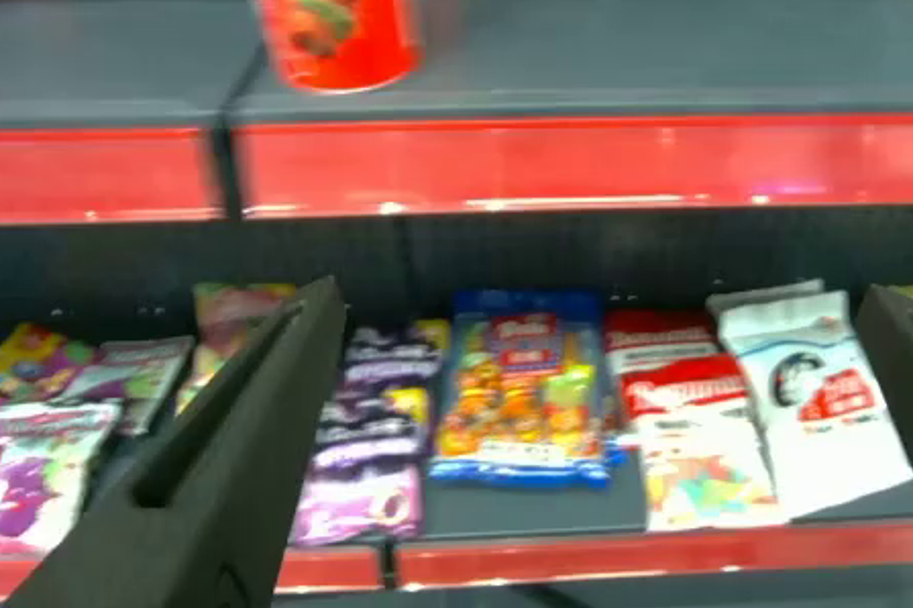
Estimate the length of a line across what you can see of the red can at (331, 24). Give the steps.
True span: about 6.4 cm
Endpoints: (263, 24), (408, 24)
Apparent span = 408 - 263 = 145 px
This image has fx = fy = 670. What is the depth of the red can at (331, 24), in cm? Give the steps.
Depth = focal length * true span / apparent span = 670 * 6.4 / 145 = 29.6 cm
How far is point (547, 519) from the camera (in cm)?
60.1
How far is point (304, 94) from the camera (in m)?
0.305
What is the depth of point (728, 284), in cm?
78.2
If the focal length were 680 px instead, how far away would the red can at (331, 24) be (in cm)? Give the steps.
Depth = focal length * true span / apparent span = 680 * 6.4 / 145 = 30.0 cm
